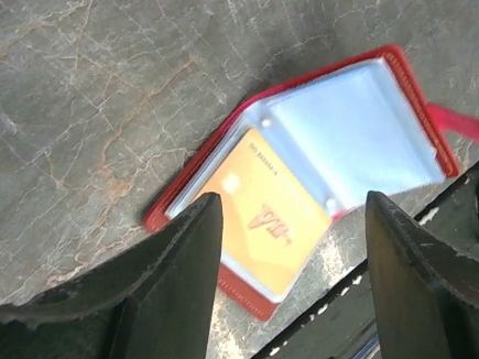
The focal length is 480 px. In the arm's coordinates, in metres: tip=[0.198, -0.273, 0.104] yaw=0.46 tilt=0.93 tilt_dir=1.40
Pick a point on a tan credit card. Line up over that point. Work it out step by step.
Tan credit card: pixel (275, 220)
Going straight down, the gripper lands at: (166, 154)
Error right in the picture ≈ 0.056 m
Error up in the picture ≈ -0.043 m
Picture right, in the arm's axes = (cos(yaw), sin(yaw)) = (cos(0.46), sin(0.46)) = (0.896, 0.444)
Picture up, in the arm's axes = (-sin(yaw), cos(yaw)) = (-0.444, 0.896)
Move = error right · picture right + error up · picture up = 0.056 · (0.896, 0.444) + (-0.043) · (-0.444, 0.896) = (0.069, -0.014) m
Target = tip + move = (0.198, -0.273) + (0.069, -0.014) = (0.267, -0.287) m
Length of the move = √(0.069² + (-0.014)²) = 0.070 m
Lined up already (within 0.02 m)? 0.070 ≥ 0.02, so no
